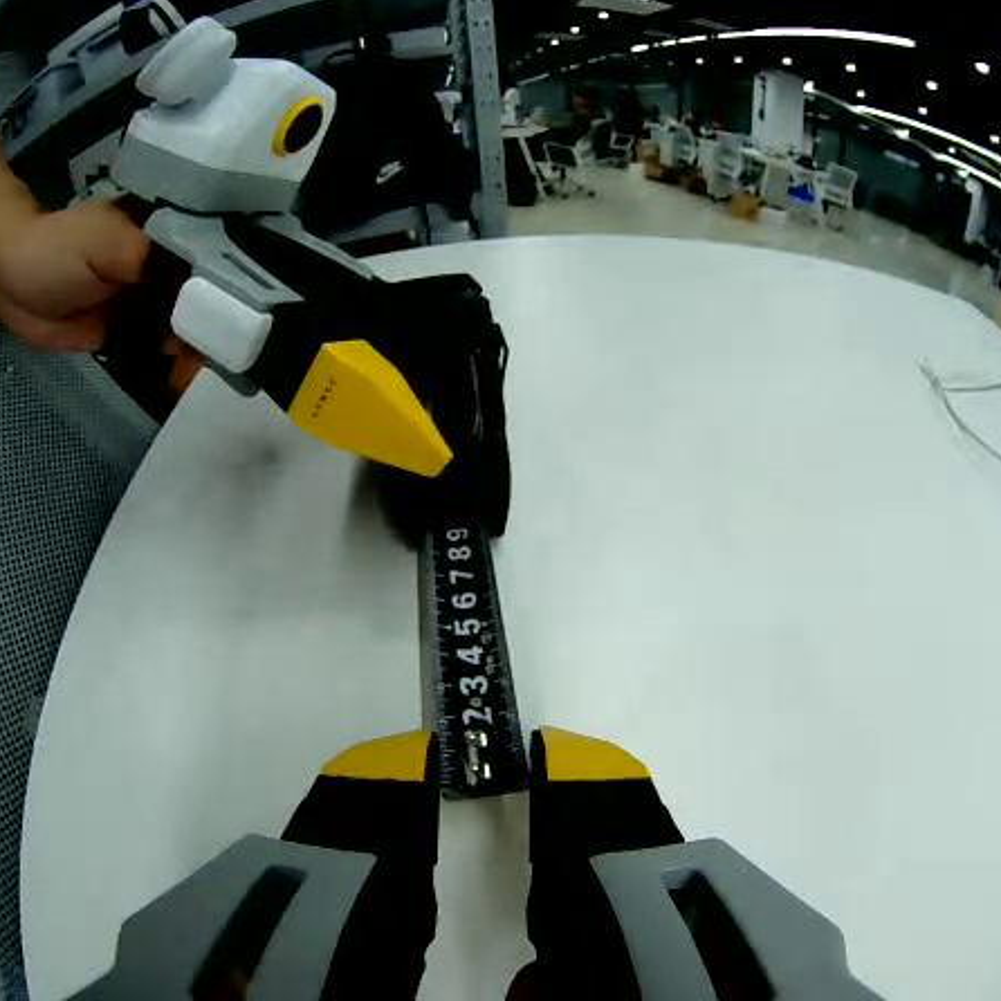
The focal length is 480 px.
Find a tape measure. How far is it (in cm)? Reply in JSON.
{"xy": [472, 714], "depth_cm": 11.3}
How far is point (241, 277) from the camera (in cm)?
12.3
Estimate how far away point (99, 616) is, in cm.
17.1
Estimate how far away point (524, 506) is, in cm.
19.2
